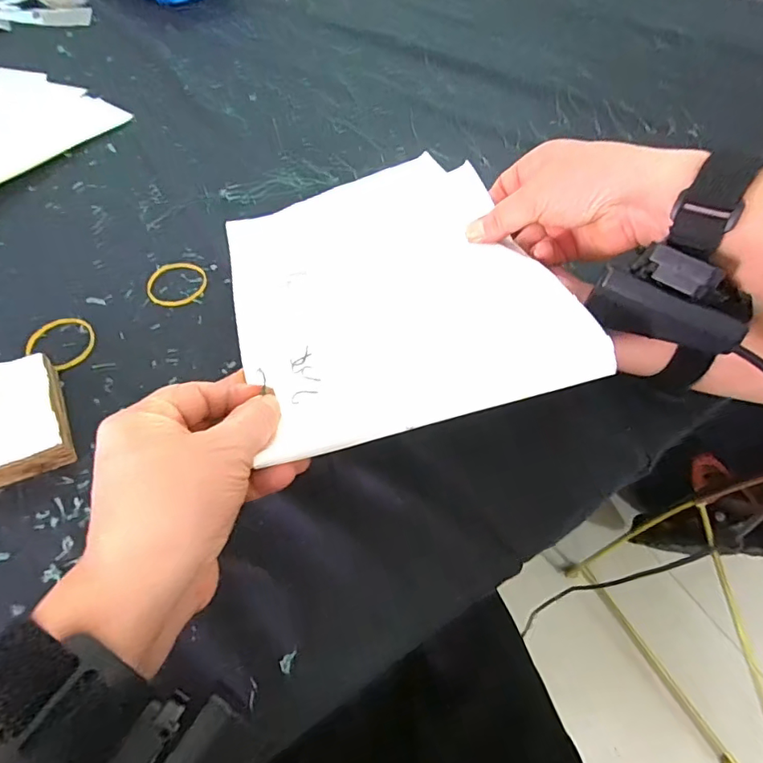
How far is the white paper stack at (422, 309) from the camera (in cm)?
31.6
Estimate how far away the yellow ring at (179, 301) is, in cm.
35.9
